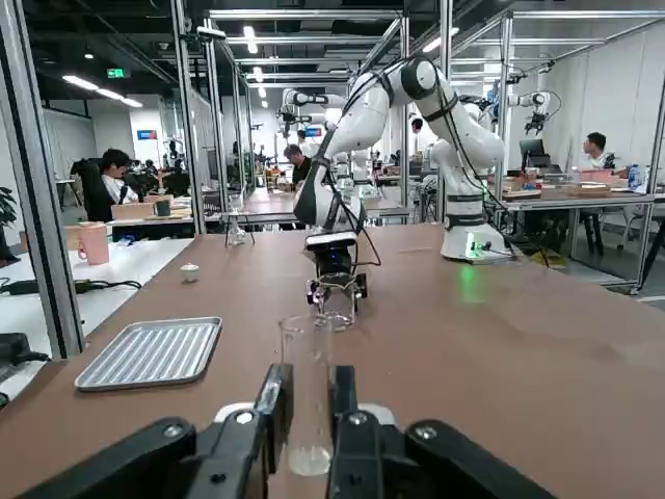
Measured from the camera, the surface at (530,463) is 44.4 cm away.
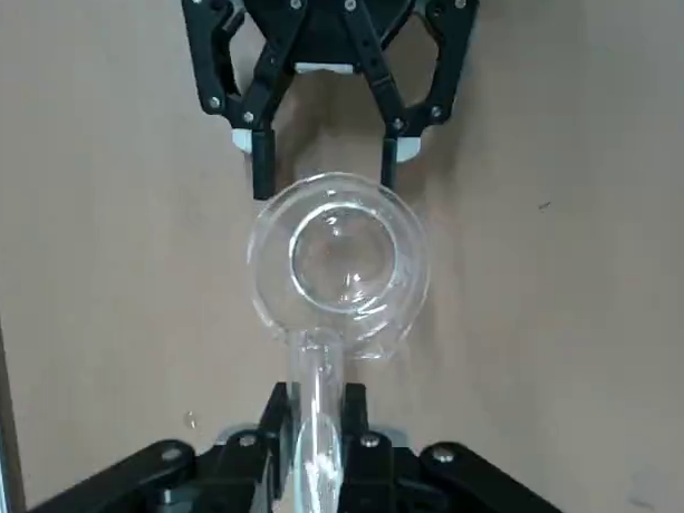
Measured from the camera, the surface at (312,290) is 25.3 cm away.
